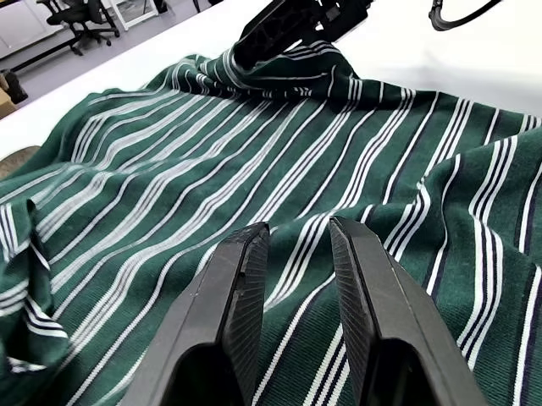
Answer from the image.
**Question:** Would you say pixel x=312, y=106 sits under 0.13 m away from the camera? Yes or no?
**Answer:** no

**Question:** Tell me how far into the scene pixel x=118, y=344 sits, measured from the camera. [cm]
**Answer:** 14.1

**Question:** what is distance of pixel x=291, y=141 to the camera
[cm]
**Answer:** 22.9

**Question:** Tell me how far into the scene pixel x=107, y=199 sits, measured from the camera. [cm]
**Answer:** 21.0

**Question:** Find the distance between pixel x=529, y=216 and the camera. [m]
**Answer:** 0.138

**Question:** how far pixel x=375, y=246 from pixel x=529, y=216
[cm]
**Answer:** 12.8

